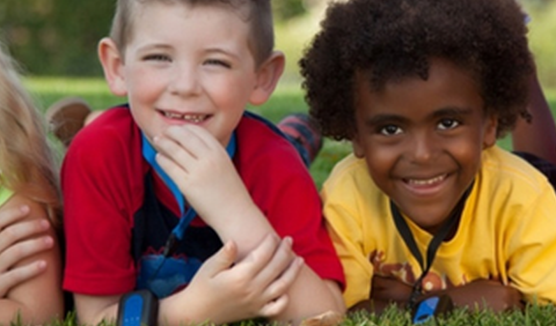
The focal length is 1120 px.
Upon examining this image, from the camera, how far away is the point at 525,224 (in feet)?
11.9

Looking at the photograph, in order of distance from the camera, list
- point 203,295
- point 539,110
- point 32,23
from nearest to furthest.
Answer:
point 203,295
point 539,110
point 32,23

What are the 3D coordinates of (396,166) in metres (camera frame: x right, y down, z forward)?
(0.38, 0.01, 3.53)

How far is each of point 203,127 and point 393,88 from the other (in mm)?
614

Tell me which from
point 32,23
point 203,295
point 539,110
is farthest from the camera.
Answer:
point 32,23

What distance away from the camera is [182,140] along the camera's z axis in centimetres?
345

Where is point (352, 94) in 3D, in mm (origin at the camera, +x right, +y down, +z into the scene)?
(248, -227, 3681)

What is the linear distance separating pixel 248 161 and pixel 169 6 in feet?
1.89

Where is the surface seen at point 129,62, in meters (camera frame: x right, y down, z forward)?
(-0.47, -0.32, 3.57)

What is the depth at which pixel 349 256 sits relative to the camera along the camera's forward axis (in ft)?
12.2

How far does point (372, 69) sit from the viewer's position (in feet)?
11.7

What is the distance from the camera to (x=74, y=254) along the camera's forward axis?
3540mm

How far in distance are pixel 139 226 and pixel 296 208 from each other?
51 centimetres

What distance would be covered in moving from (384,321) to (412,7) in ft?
3.28

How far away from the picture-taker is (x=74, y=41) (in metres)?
33.6

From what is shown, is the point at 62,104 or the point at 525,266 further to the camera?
the point at 62,104

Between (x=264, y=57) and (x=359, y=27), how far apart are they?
330mm

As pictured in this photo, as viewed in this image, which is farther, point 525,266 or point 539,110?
point 539,110

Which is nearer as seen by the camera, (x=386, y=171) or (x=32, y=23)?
(x=386, y=171)

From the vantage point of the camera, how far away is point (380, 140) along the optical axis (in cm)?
355

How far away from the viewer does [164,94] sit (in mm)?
3501

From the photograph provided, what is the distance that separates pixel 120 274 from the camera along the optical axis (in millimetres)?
3533

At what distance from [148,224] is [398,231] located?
0.83 meters
